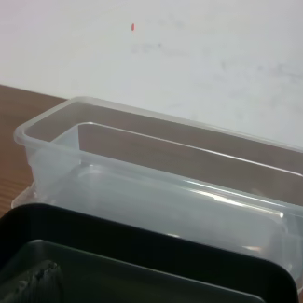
Estimate the distance between the camera and the black tray at (154, 281). Measure in millimetres. Number only.
287

How far forward must the end effector still travel before its fingertips draw even with the tub at (182, 197) in millimetres? Number only.
163

Up or down from the gripper's aim in the wrist cam: how far to the black tray at (154, 281) in millimetres?
150 down

